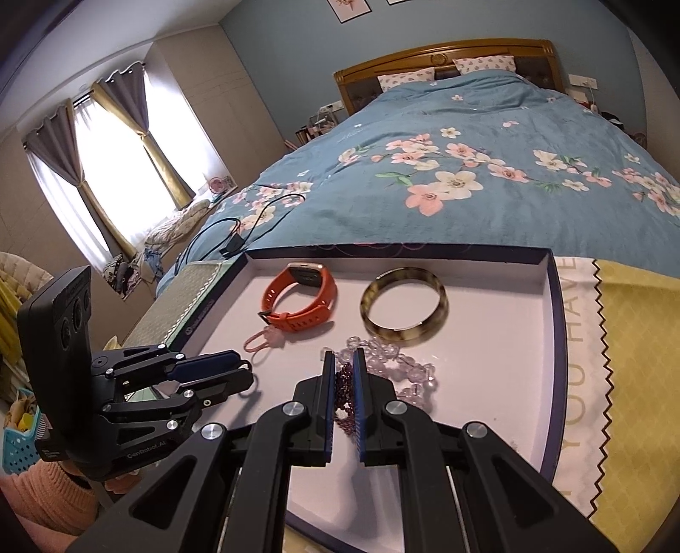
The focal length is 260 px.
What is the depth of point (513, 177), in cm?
37.5
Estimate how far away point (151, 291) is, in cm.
166.7
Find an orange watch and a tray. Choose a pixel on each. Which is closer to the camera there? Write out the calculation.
Orange watch: pixel (315, 275), depth ≈ 21.8 cm
Tray: pixel (497, 354), depth ≈ 13.1 cm
Compare the depths: 13.1 < 21.8
Closer: tray
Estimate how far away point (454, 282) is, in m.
0.176
